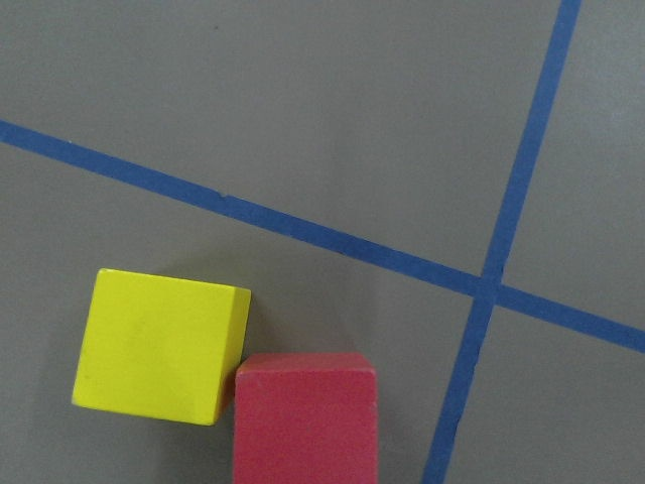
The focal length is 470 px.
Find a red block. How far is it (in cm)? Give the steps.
Pixel: (305, 405)
Edge pixels: (235, 418), (376, 418)
Apparent size = 376 - 235 = 141 px
Actual size ≈ 4.8 cm
Depth = focal length · actual size / apparent size = 470 · 4.8 / 141 = 16.0 cm
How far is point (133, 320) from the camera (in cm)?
16.4
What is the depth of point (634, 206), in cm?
21.9
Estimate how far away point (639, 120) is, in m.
0.222
